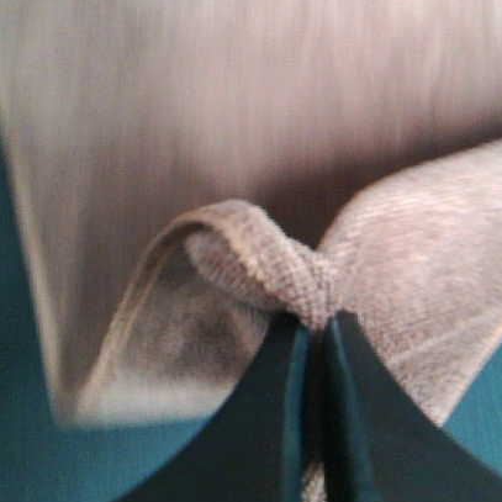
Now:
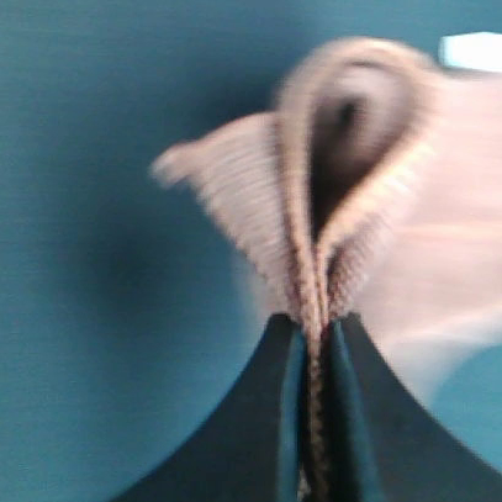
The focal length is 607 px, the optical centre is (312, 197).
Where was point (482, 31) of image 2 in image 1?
out of view
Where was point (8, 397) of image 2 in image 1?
out of view
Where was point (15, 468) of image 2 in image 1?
out of view
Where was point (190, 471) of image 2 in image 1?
on the gripper
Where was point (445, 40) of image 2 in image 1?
out of view
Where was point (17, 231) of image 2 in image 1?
out of view
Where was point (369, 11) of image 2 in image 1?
out of view
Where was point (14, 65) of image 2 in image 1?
out of view
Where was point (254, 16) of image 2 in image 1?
out of view
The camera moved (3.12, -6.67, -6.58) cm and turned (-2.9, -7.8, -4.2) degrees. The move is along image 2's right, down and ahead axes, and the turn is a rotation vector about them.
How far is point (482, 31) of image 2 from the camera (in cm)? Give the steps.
Match in image 1: out of view, so can't triangulate
Depth by eye ≈ 31.2 cm
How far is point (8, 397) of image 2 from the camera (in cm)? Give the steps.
Match in image 1: out of view, so can't triangulate
Depth by eye ≈ 24.7 cm
